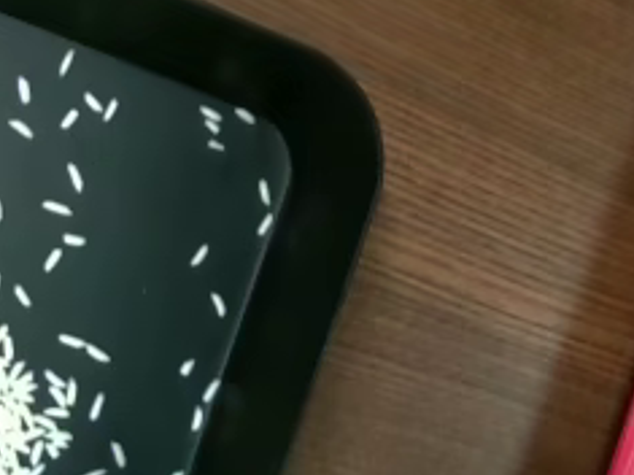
<question>What's the distance from my viewpoint to the spot at (451, 103)?</question>
<answer>approximately 0.241 meters</answer>
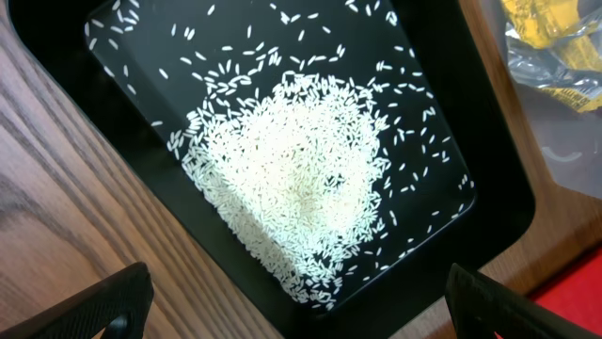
<question>What's the distance from my viewpoint to the spot at (420, 104)?</question>
<answer>approximately 0.211 meters</answer>
